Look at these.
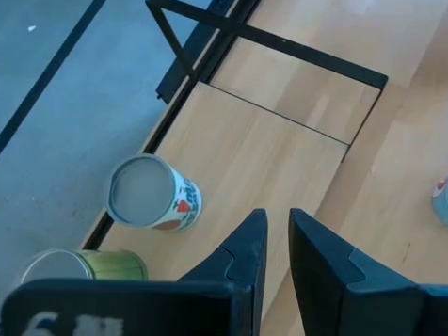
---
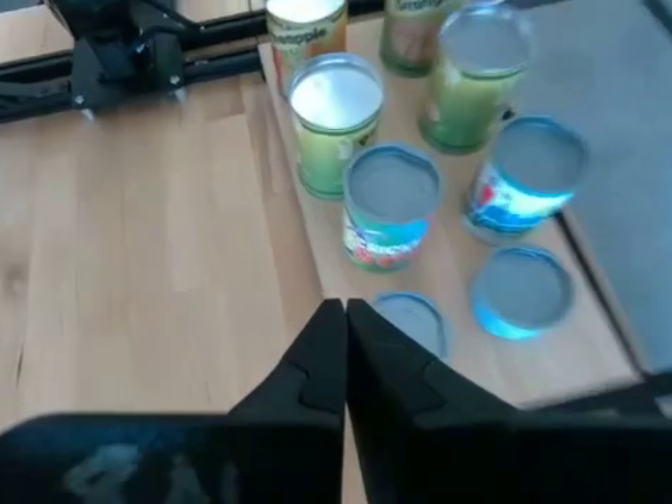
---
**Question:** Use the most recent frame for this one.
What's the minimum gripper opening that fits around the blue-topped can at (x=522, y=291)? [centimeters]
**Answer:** ~6.9 cm.

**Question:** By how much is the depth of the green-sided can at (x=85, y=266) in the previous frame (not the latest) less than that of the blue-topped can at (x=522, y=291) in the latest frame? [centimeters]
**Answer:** 6.9 cm.

